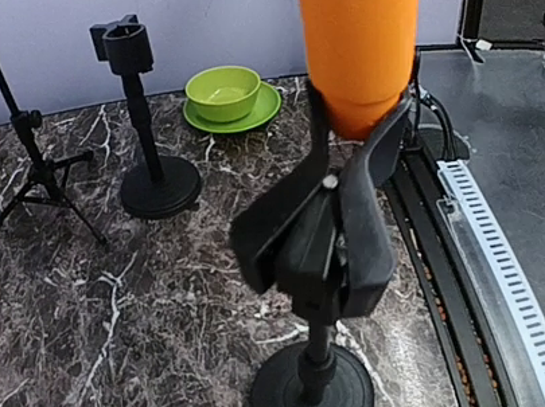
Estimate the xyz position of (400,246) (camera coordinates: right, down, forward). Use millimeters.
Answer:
(145, 48, 510)

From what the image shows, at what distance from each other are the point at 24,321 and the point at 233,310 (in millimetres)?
242

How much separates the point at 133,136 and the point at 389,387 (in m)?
0.519

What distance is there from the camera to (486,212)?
535mm

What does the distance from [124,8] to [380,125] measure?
0.716 meters

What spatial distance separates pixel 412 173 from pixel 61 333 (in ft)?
1.551

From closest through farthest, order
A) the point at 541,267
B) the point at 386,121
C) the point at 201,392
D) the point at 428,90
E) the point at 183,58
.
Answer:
1. the point at 386,121
2. the point at 201,392
3. the point at 541,267
4. the point at 428,90
5. the point at 183,58

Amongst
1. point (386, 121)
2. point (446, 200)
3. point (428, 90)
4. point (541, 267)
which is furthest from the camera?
point (428, 90)

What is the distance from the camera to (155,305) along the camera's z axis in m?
0.473

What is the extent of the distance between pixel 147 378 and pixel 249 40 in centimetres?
61.3

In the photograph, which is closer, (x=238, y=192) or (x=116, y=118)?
(x=238, y=192)

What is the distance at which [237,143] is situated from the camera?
2.158 ft

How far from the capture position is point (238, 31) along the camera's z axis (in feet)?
2.586

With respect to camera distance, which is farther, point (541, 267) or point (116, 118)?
point (116, 118)

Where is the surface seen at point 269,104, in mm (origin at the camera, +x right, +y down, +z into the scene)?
(-3, -151, 692)

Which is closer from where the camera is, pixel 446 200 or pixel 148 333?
pixel 148 333

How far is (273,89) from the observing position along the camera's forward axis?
716 mm

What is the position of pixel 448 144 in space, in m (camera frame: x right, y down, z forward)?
(0.252, -0.085, 0.627)

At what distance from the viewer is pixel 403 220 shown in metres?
0.538

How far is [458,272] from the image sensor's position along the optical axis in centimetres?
47.8

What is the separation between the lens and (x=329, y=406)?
37.1cm

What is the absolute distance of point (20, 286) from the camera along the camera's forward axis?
49.5 cm

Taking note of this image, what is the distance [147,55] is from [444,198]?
15.21 inches
